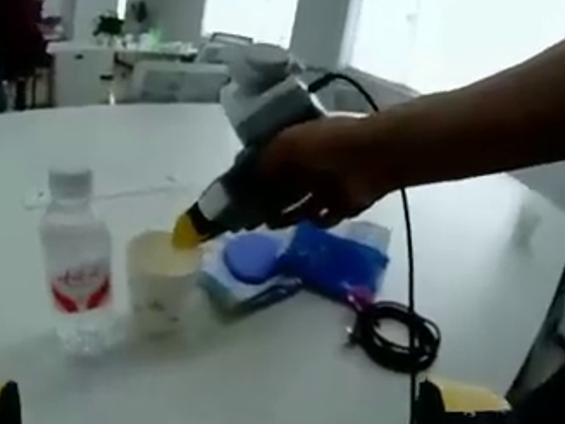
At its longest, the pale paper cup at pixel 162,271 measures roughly 101 mm.
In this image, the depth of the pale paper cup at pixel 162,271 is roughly 314 mm.
